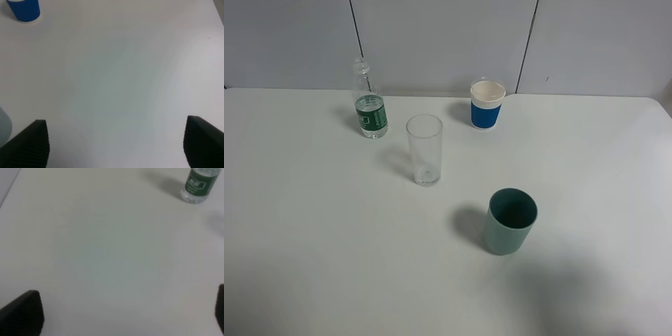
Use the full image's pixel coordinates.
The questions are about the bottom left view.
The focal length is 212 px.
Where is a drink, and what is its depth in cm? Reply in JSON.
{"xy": [192, 199], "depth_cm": 44.6}
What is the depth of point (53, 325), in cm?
32.6
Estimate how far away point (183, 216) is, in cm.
44.1
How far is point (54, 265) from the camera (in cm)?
38.2
